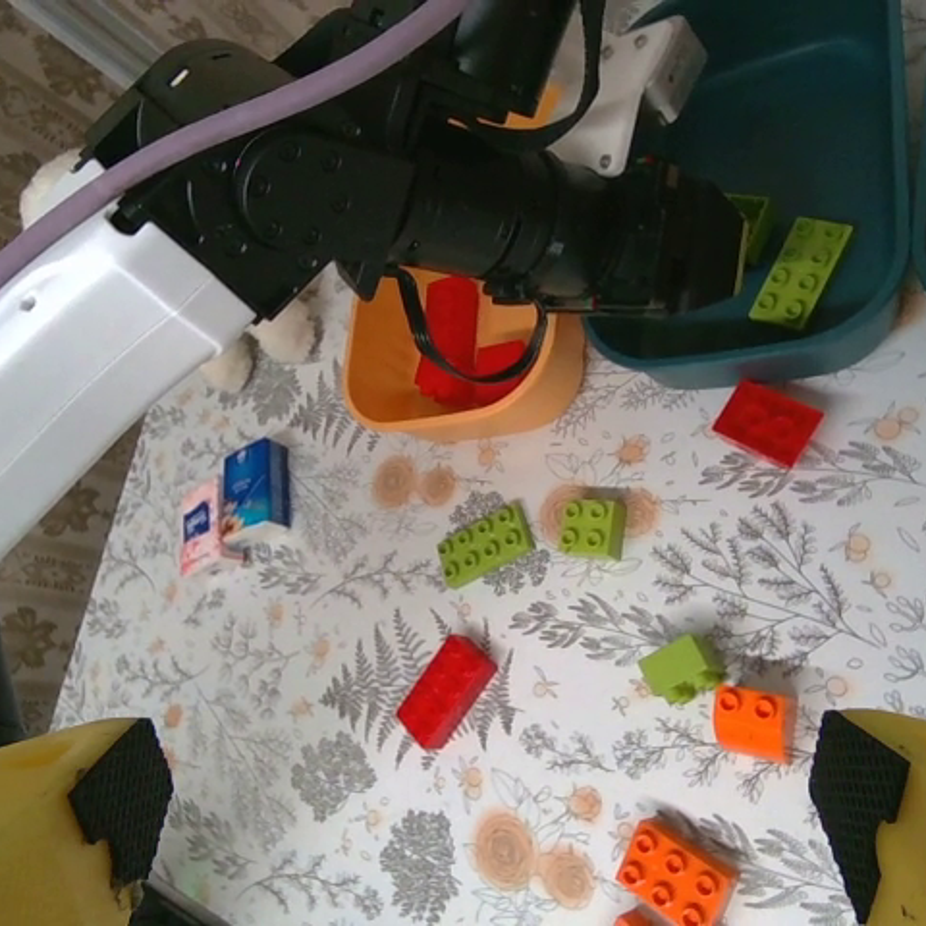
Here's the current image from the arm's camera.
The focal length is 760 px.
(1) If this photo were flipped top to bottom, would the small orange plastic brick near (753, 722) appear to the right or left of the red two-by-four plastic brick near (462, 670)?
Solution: Right.
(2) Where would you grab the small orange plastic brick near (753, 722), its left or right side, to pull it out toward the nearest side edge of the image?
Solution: Right.
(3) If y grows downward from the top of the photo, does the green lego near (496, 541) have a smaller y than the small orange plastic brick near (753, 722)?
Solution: Yes.
